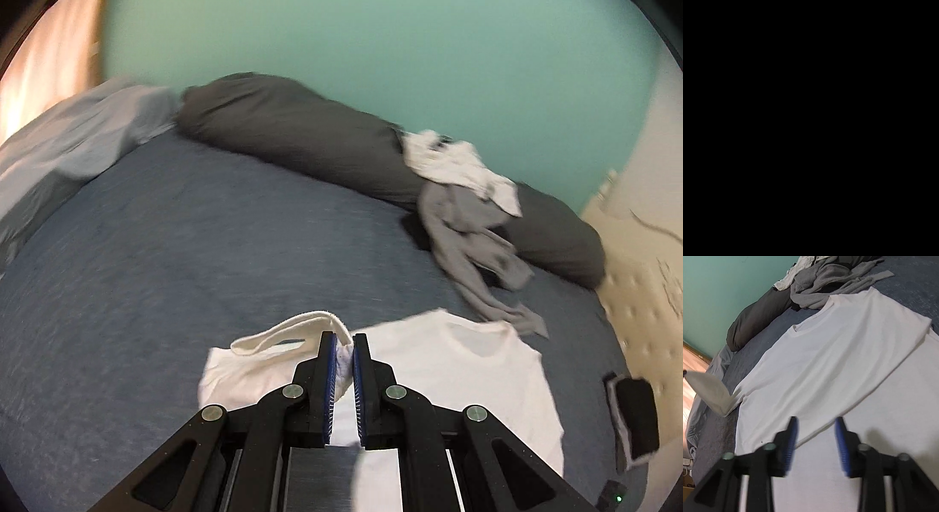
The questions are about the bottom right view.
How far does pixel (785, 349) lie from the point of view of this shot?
414 mm.
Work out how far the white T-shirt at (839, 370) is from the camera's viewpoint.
227 mm.
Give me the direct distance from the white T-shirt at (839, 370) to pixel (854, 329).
101 mm.
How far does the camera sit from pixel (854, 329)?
256 mm.
